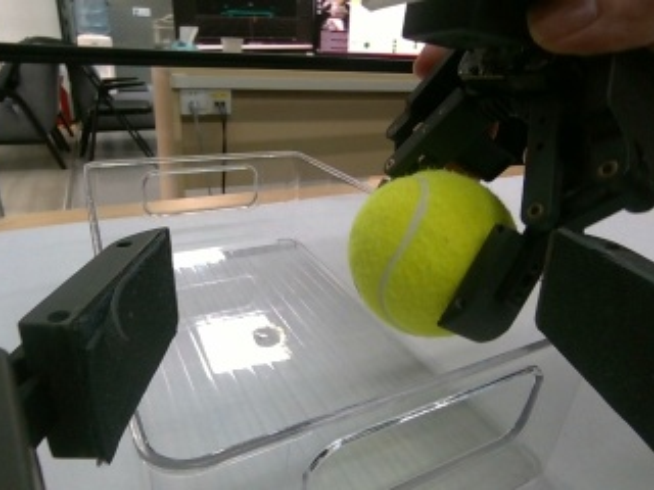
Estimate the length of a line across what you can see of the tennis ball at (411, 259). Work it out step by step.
Real size: about 6.1 cm
Edges: (378, 314), (463, 175)
Apparent size = sqrt((463 - 378)^2 + (314 - 175)^2) = 163 px
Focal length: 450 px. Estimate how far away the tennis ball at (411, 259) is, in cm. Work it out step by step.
Depth = focal length * real size / apparent size = 450 * 6.1 / 163 = 16.8 cm
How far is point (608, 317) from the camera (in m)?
0.080
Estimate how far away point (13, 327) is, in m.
0.276
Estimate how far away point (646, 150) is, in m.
0.129
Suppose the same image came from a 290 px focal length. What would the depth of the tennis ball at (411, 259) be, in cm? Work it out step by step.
Depth = focal length * real size / apparent size = 290 * 6.1 / 163 = 10.9 cm
